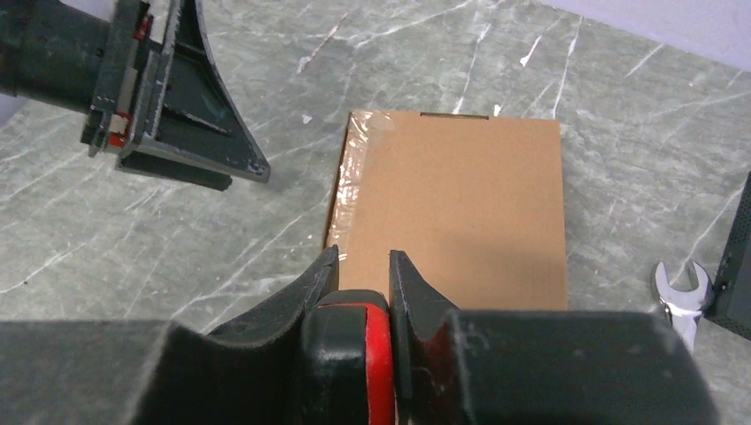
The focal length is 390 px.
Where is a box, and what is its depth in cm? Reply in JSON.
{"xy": [449, 183], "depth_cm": 31.4}
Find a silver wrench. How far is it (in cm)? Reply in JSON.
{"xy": [684, 305], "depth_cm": 32.0}
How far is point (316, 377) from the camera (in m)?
0.07
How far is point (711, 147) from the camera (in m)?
0.38
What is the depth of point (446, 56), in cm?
44.0
